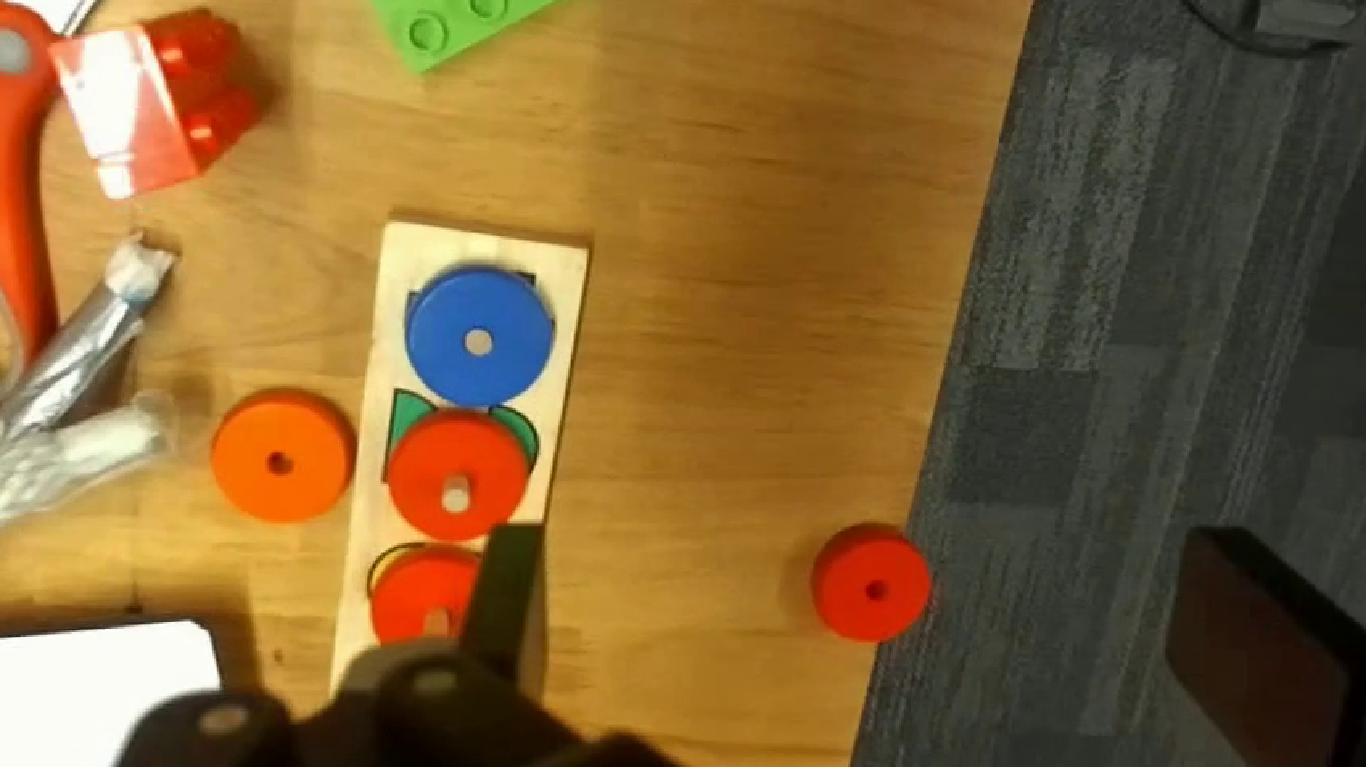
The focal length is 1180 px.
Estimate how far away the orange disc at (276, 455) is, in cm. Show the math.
Actual span ≈ 3.8 cm
Edges: (211, 455), (353, 455)
Span in the image = 353 - 211 = 142 px
Depth = focal length * actual span / span in the image = 1180 * 3.8 / 142 = 31.6 cm
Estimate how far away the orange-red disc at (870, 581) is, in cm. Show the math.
Actual span ≈ 3.5 cm
Edges: (828, 624), (908, 543)
Span in the image = sqrt((908 - 828)^2 + (624 - 543)^2) = 114 px
Depth = focal length * actual span / span in the image = 1180 * 3.5 / 114 = 36.2 cm
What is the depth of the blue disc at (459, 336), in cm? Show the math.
Actual span ≈ 3.8 cm
Edges: (406, 336), (552, 336)
Span in the image = 552 - 406 = 146 px
Depth = focal length * actual span / span in the image = 1180 * 3.8 / 146 = 30.7 cm
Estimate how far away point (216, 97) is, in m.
0.258
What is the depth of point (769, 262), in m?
0.333
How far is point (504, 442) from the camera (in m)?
0.318
